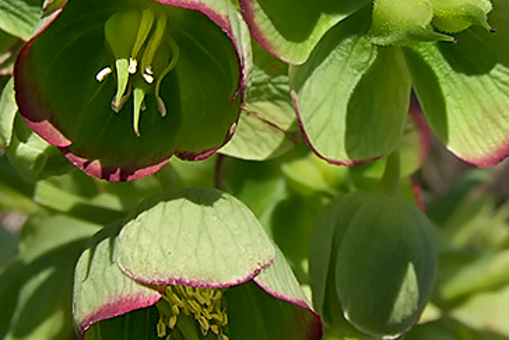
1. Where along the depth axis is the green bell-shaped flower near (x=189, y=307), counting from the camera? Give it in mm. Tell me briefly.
141 millimetres.
